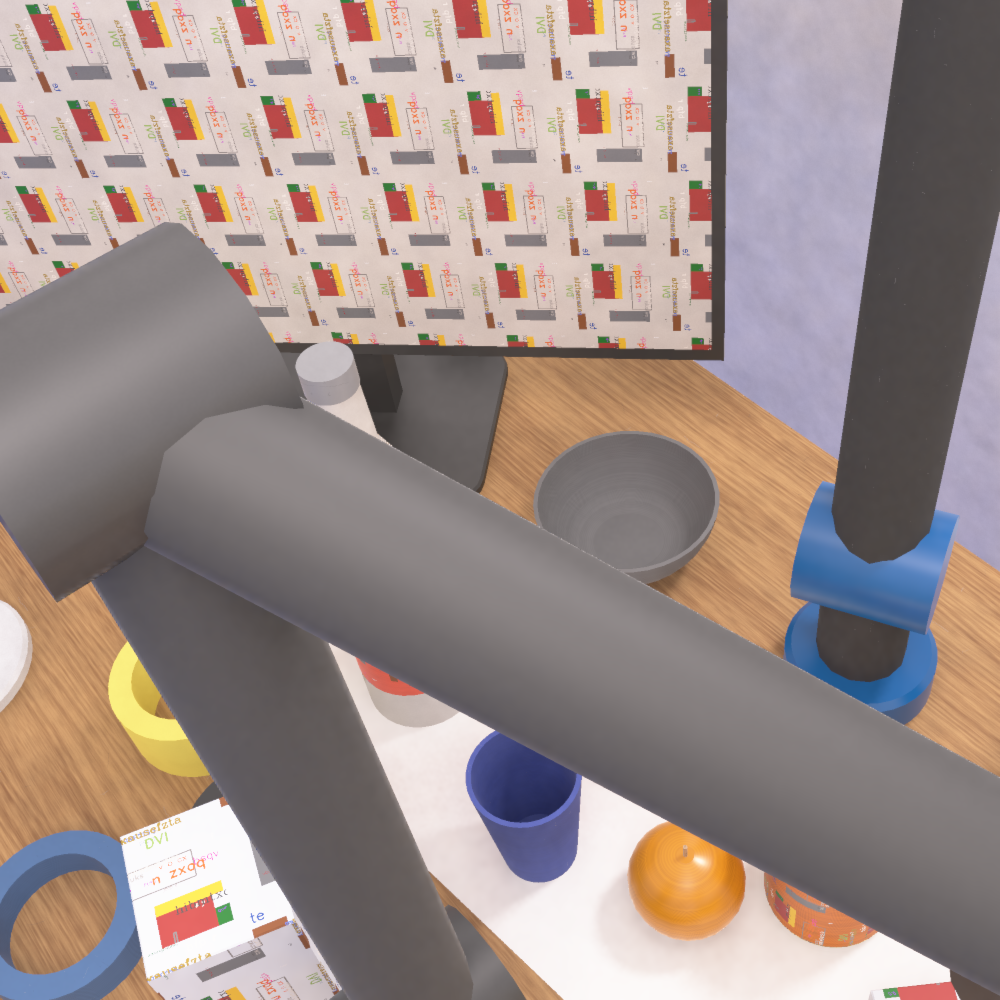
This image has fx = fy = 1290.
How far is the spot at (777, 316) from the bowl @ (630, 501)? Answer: 0.557 m.
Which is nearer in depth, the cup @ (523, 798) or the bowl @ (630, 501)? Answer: The cup.
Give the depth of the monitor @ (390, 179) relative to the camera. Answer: 0.856 m.
